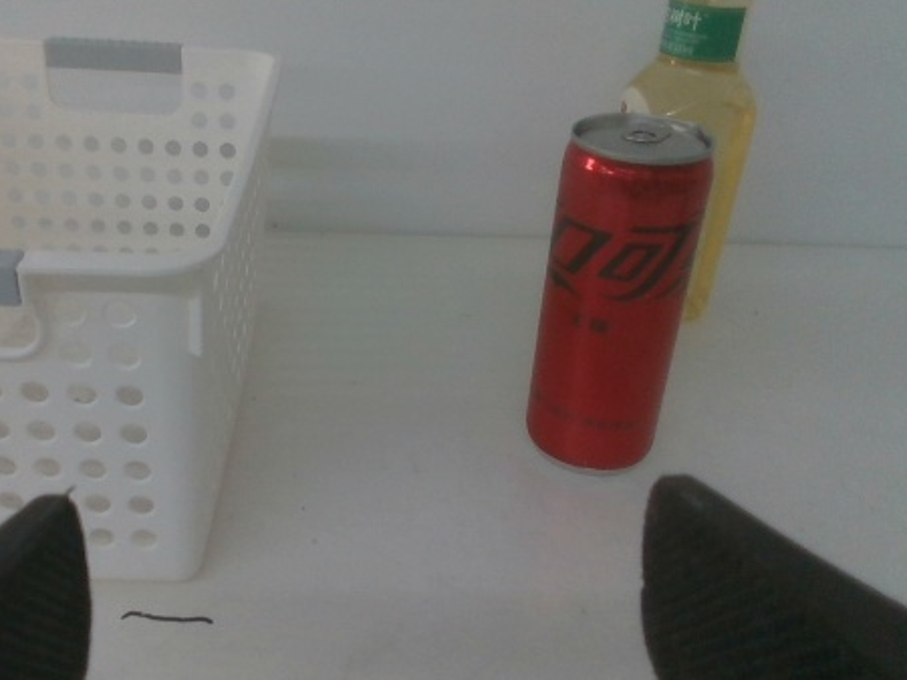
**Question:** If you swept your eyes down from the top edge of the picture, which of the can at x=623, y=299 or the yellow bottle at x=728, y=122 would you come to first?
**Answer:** the yellow bottle

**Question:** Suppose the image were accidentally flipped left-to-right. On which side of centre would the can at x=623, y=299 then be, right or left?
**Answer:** left

